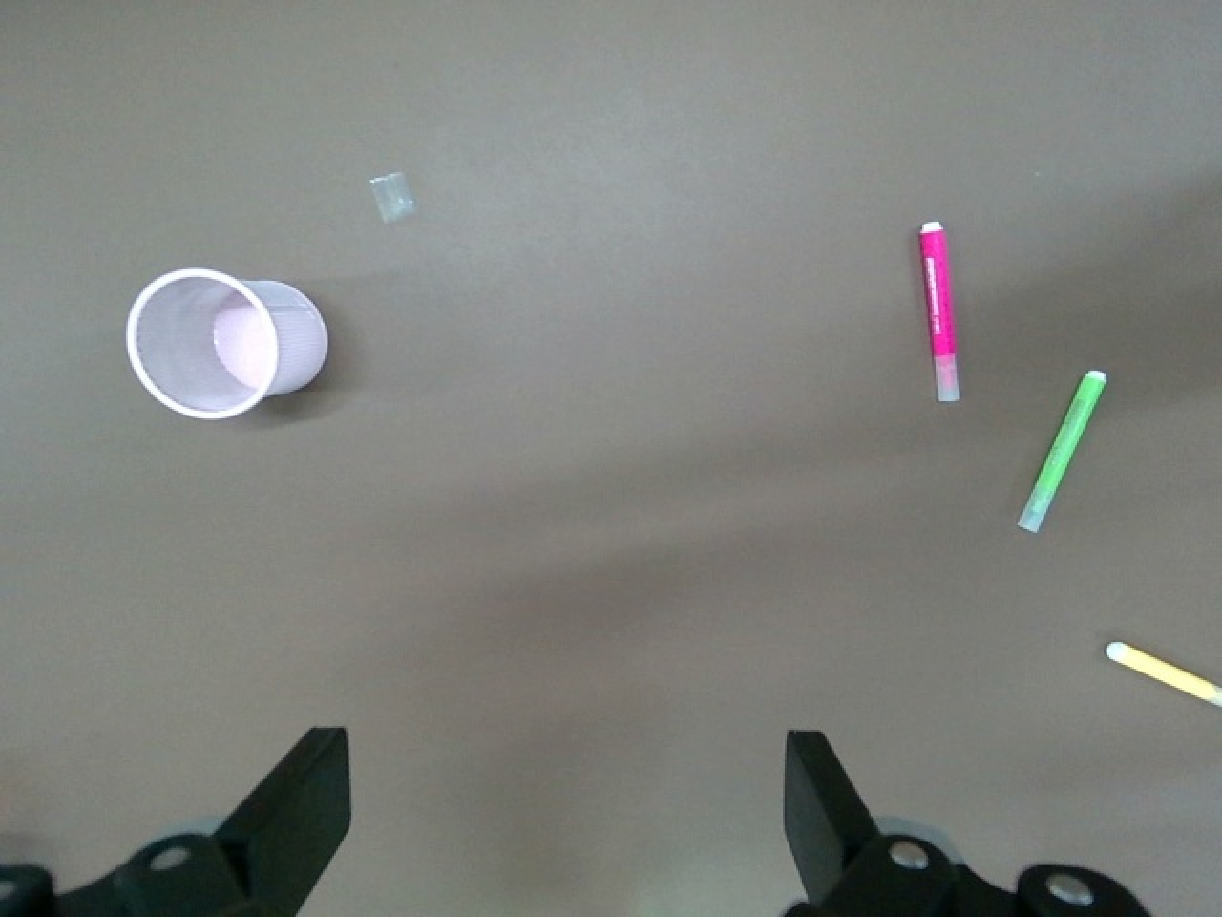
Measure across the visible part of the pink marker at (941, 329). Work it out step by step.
Real size ≈ 13.1 cm
Endpoints: (931, 222), (949, 403)
Size in the image = √((949 − 931)² + (403 − 222)²) = 182 px
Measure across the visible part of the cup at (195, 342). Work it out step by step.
Real size ≈ 12.0 cm
Endpoints: (126, 330), (322, 364)
Size in the image = √((322 − 126)² + (364 − 330)²) = 199 px
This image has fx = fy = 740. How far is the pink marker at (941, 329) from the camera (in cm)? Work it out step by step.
Distance from the camera = focal length × real size / size in the image = 740 × 13.1 / 182 = 53.3 cm
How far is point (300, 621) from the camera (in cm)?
58.0
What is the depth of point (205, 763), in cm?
60.7
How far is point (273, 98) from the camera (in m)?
0.49
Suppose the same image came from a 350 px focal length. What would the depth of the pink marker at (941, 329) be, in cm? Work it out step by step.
Distance from the camera = focal length × real size / size in the image = 350 × 13.1 / 182 = 25.2 cm
